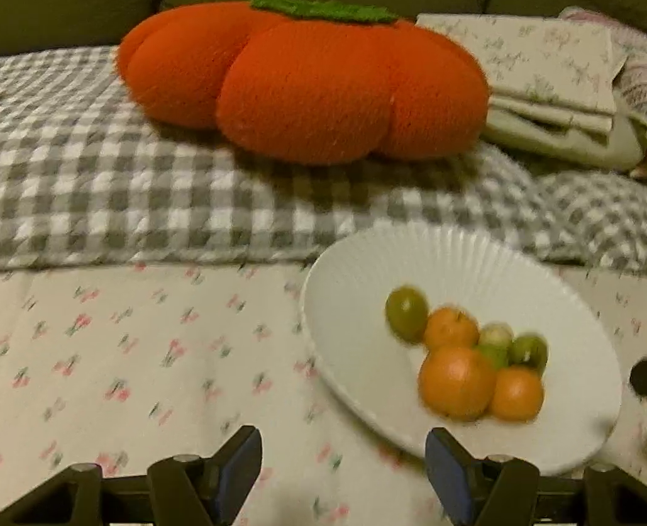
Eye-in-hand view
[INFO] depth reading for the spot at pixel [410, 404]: 24.3 centimetres
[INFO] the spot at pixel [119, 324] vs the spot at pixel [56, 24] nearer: the spot at pixel [119, 324]
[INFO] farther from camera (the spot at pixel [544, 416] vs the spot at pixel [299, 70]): the spot at pixel [299, 70]
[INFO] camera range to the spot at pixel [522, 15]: 78.2 centimetres
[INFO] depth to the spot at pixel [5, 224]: 29.8 centimetres
